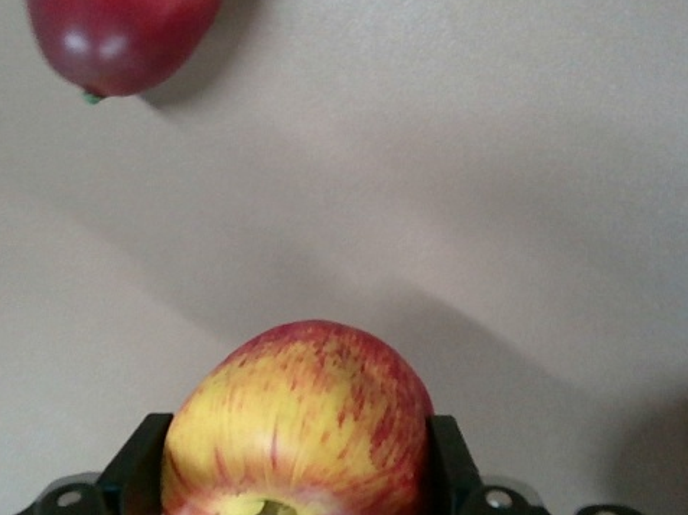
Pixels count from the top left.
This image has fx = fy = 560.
What's the distance between the point at [656, 18] and the apple @ [299, 447] in inches? Round it. Reply in plain English.
The apple @ [299, 447] lies at a distance from the point at [656, 18] of about 7 in.
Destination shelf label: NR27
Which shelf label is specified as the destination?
NR27
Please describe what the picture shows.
A red and yellow apple is positioned between two black gripper fingers above a pale surface, with a dark red, fruit-like object at the upper left.
Estimate the camera's range to the point at [583, 466]. [inches] Round it. Reply in plain English.
The z-distance from the camera to the point at [583, 466] is 9 in.
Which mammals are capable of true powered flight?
Bats are the only mammals capable of true powered flight.
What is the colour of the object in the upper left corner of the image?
Dark red
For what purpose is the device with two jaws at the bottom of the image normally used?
Gripping and holding objects
